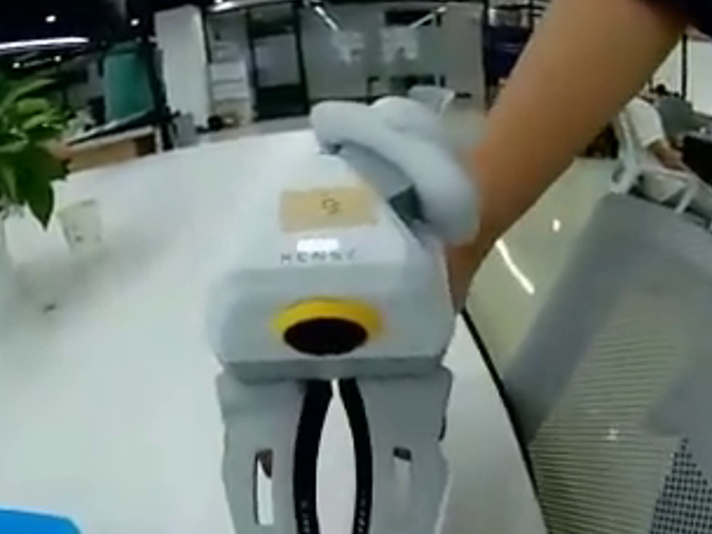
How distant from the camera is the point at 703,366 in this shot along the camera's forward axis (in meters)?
0.207

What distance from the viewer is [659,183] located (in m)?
1.870

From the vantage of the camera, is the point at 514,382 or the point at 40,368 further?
the point at 40,368

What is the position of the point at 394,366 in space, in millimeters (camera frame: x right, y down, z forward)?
(13, 33, 161)

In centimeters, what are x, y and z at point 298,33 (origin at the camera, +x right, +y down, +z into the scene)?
(-68.8, -310.6, 598.1)

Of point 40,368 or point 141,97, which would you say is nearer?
point 40,368

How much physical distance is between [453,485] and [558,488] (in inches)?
2.97

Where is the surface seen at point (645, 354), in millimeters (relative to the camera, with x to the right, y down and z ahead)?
(170, 43, 252)

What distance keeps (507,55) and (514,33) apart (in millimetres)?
334

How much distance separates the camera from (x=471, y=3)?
576.8 cm

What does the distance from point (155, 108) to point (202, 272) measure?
4.374ft

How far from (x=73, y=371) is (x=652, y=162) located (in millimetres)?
2294

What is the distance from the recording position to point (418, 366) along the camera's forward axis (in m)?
0.162

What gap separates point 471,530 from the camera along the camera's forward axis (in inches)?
9.09

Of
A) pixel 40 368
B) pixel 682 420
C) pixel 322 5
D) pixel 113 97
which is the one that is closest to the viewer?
pixel 682 420

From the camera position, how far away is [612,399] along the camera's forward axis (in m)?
0.269

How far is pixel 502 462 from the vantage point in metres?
0.275

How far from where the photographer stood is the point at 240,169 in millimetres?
1127

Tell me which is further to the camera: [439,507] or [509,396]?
[509,396]

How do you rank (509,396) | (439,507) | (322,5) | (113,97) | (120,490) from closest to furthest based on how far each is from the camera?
(439,507) → (120,490) → (509,396) → (113,97) → (322,5)

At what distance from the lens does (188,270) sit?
589 millimetres

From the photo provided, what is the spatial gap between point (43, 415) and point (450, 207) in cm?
37.5

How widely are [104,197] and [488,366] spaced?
3.375 ft
